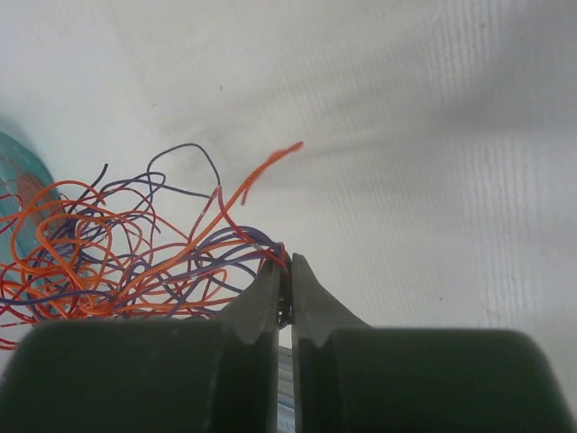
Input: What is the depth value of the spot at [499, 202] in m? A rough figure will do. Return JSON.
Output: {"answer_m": 0.19}
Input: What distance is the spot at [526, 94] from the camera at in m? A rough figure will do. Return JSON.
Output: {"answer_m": 0.17}
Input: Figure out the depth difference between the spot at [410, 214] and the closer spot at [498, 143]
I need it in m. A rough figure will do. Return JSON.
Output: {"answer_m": 0.04}
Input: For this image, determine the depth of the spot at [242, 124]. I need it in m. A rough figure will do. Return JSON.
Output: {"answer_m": 0.27}
